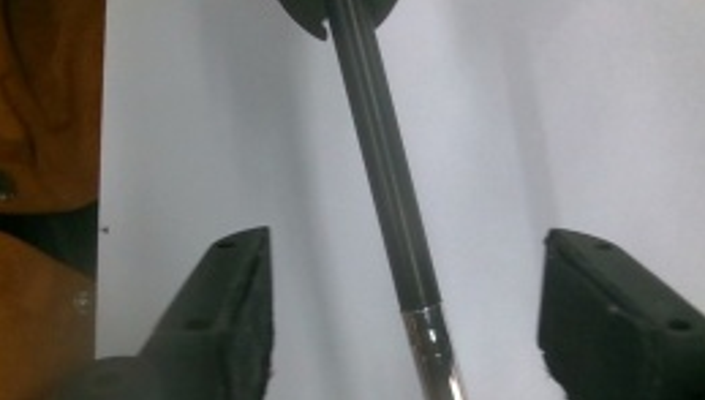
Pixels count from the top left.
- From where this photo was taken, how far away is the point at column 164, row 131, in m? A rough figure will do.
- Approx. 0.19 m
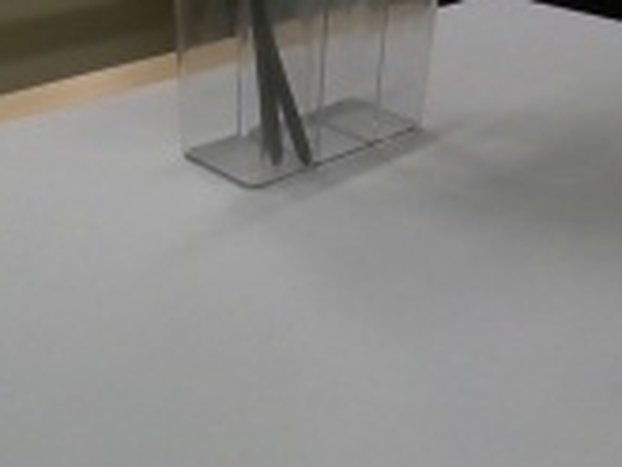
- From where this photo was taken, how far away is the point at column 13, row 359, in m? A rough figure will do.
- Approx. 0.27 m
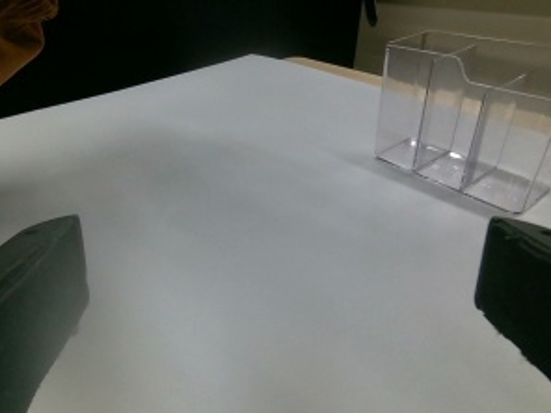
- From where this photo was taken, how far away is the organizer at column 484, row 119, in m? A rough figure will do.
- Approx. 0.29 m
